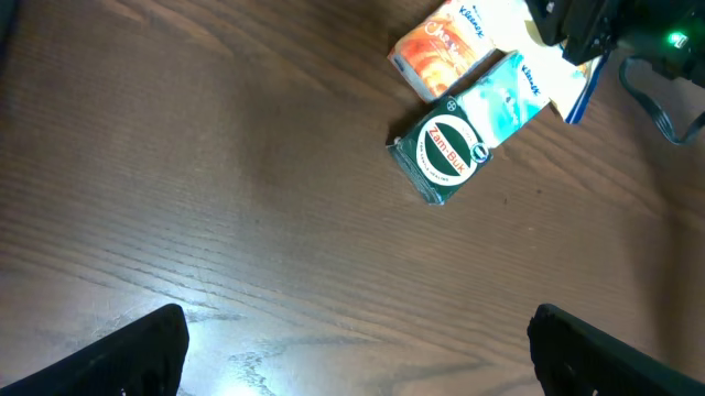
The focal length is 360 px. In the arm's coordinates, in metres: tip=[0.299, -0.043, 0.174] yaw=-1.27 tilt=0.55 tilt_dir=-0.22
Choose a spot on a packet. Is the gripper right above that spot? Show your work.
Packet: pixel (436, 54)
Spot straight below the gripper: (282, 246)
Gap right in the picture ~ 0.112 m
Gap up in the picture ~ 0.148 m
Picture right, in the arm's axes = (cos(yaw), sin(yaw)) = (cos(-1.27), sin(-1.27)) = (0.296, -0.955)
Picture up, in the arm's axes = (-sin(yaw), cos(yaw)) = (0.955, 0.296)
Move = gap right * picture right + gap up * picture up = 0.112 * (0.296, -0.955) + 0.148 * (0.955, 0.296) = (0.174, -0.063) m
Goal = tip + move = (0.299, -0.043) + (0.174, -0.063) = (0.473, -0.106) m
Length of the move = sqrt(0.174**2 + (-0.063)**2) = 0.185 m
Lined up (within 0.02 m)? 0.185 >= 0.02, so no
